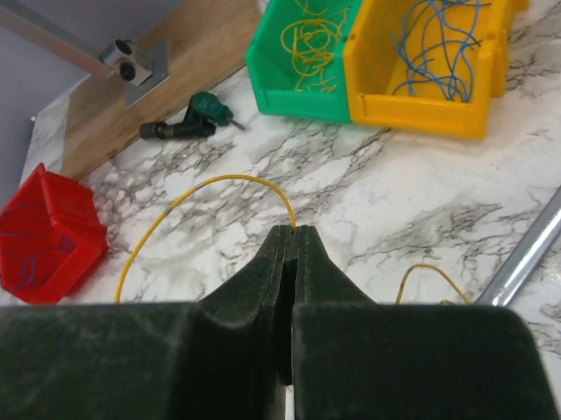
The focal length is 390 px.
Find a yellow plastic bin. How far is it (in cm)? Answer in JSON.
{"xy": [375, 68], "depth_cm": 36.2}
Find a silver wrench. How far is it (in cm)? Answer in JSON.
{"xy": [516, 271], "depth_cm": 27.7}
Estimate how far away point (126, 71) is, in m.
0.58
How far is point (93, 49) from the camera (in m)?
0.58
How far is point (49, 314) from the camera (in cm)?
3.4
